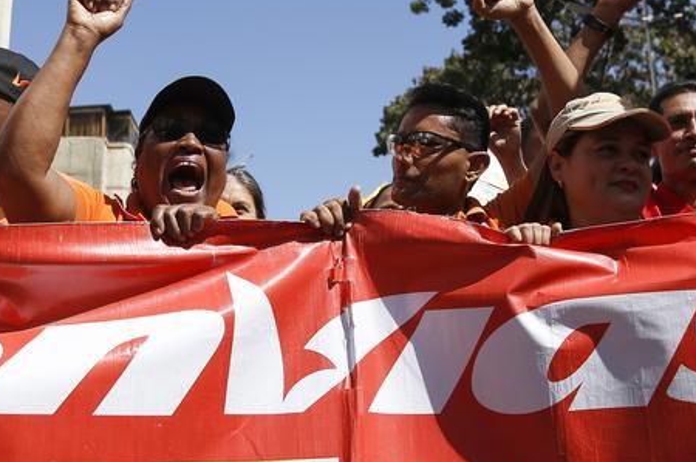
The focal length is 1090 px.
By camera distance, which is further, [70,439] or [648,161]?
[648,161]

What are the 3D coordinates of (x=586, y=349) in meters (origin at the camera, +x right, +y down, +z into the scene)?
(0.62, 0.31, 2.90)

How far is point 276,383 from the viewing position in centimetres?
283

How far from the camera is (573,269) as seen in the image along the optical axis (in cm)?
299

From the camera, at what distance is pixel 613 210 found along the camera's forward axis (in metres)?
3.41

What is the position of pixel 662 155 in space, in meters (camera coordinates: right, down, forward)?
(1.23, -0.30, 4.30)

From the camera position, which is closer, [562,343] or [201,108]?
[562,343]

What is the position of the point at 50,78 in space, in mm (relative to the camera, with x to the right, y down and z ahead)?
(-848, -435, 3042)

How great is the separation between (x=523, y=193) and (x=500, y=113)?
1019 millimetres

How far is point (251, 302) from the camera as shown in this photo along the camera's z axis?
9.57 feet

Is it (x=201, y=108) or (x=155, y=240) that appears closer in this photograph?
(x=155, y=240)

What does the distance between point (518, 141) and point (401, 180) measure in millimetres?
1338

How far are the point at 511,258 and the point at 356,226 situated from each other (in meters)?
0.43

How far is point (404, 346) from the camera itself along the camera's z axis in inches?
115

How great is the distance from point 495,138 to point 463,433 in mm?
2234

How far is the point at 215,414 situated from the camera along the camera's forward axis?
2.78m

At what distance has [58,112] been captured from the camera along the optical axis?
3027mm

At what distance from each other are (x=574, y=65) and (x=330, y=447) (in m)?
2.08

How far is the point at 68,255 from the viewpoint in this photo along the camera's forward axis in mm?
2921

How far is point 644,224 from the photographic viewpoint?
3034 mm

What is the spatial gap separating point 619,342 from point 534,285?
0.86 feet
